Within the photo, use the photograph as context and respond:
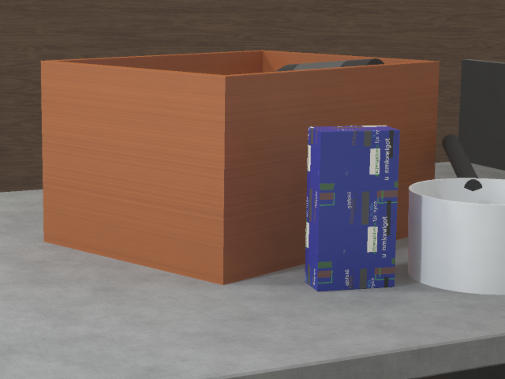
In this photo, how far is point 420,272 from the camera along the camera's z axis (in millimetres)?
1269

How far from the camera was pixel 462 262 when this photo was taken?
122.7 cm

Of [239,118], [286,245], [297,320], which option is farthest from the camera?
[286,245]

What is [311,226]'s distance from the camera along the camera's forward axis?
123.6 cm

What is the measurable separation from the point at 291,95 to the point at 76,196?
0.952 feet

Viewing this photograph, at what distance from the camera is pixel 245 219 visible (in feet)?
4.134

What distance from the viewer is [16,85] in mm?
4277

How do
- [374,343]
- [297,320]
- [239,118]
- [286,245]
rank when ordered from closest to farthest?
[374,343]
[297,320]
[239,118]
[286,245]

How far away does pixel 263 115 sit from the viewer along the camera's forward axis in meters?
1.262

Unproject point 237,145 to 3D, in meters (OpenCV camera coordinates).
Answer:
(-0.015, -0.046, 1.237)

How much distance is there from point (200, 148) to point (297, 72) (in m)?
0.143

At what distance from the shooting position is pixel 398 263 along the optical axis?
1.357m

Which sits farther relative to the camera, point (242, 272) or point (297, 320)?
point (242, 272)

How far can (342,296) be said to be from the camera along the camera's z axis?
1.209 m

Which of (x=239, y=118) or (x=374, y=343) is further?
(x=239, y=118)

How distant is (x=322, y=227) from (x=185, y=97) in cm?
20.0

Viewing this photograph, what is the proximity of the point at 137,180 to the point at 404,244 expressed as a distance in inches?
13.94

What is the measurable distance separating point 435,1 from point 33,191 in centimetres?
300.3

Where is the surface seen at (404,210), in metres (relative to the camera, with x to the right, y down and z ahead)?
(0.191, 0.026, 1.486)

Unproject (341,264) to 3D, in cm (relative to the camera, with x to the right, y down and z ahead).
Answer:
(9.2, 7.8, 122.7)

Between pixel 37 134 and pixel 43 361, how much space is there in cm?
340.5

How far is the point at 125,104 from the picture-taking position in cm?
131.6
